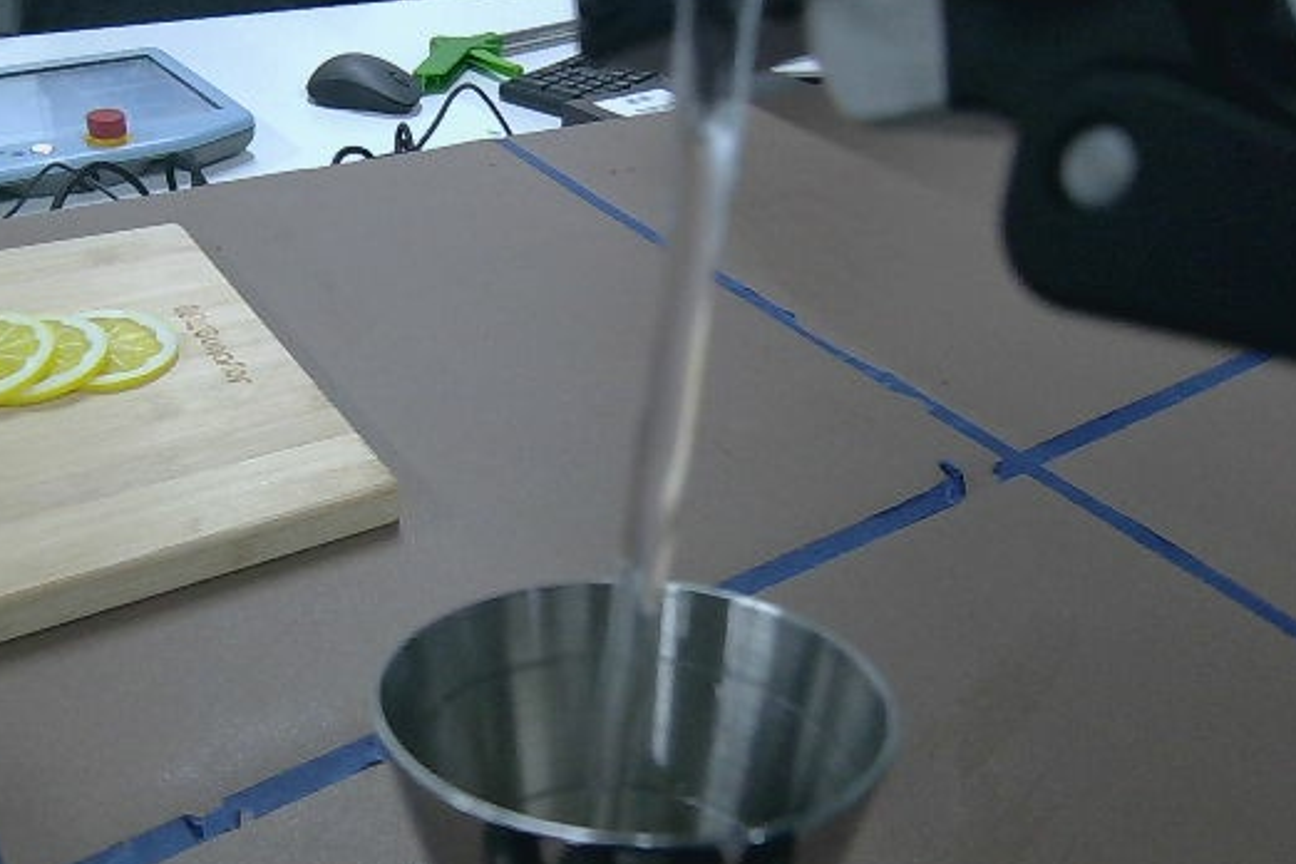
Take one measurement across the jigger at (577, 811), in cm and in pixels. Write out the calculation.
True span ≈ 5.2 cm
Opposite edges: (410, 811), (860, 811)
Span in the image = 860 − 410 = 450 px
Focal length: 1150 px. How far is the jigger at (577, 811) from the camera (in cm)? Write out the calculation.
Depth = focal length × true span / span in the image = 1150 × 5.2 / 450 = 13.3 cm
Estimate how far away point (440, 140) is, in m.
1.018
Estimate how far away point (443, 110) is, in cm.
105.4
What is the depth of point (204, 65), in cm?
113.5
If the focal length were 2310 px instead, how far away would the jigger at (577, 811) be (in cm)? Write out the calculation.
Depth = focal length × true span / span in the image = 2310 × 5.2 / 450 = 26.7 cm
